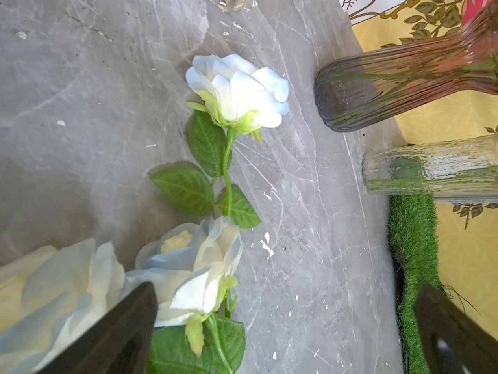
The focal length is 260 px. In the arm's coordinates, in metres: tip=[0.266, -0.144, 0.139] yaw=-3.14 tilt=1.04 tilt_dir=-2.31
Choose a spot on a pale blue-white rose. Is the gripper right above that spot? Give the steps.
Pale blue-white rose: pixel (241, 92)
Where the gripper would land: (157, 264)
Error right in the image: about 0.045 m
Error up in the image: about 0.114 m
Image right, in the arm's axes = (cos(yaw), sin(yaw)) = (cos(-3.14), sin(-3.14)) = (-1.000, -0.002)
Image up, in the arm's axes = (-sin(yaw), cos(yaw)) = (0.002, -1.000)
Move = error right * image right + error up * image up = 0.045 * (-1.000, -0.002) + 0.114 * (0.002, -1.000) = (-0.045, -0.114) m
Target = tip + move = (0.266, -0.144) + (-0.045, -0.114) = (0.221, -0.258) m
Distance to move = sqrt((-0.045)^2 + (-0.114)^2) = 0.123 m
Lined up (within 0.02 m)? 0.123 >= 0.02, so no
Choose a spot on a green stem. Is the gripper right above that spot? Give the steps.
Green stem: pixel (217, 346)
Where the gripper would land: (157, 264)
Error right in the image: about 0.054 m
Error up in the image: about -0.059 m
Image right, in the arm's axes = (cos(yaw), sin(yaw)) = (cos(-3.14), sin(-3.14)) = (-1.000, -0.002)
Image up, in the arm's axes = (-sin(yaw), cos(yaw)) = (0.002, -1.000)
Move = error right * image right + error up * image up = 0.054 * (-1.000, -0.002) + (-0.059) * (0.002, -1.000) = (-0.054, 0.059) m
Target = tip + move = (0.266, -0.144) + (-0.054, 0.059) = (0.212, -0.085) m
Distance to move = sqrt((-0.054)^2 + 0.059^2) = 0.080 m
Lined up (within 0.02 m)? 0.080 >= 0.02, so no
